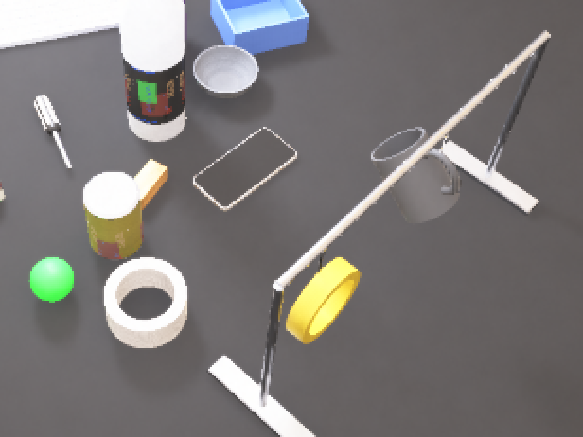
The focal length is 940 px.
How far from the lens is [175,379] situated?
118.7 centimetres

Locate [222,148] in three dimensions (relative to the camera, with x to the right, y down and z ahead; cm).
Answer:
(-10.5, -10.6, 139.7)

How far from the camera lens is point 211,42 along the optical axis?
59.74 inches

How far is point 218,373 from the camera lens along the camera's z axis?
3.883 feet

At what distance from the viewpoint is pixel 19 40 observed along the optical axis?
1470 millimetres

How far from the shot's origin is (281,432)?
3.769 feet

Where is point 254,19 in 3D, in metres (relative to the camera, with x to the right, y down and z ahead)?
(-0.064, -0.334, 1.550)

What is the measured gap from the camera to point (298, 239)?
1319 millimetres

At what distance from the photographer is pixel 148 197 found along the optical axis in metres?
1.32

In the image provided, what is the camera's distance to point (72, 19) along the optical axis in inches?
58.98

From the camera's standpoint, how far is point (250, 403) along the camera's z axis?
1.17m
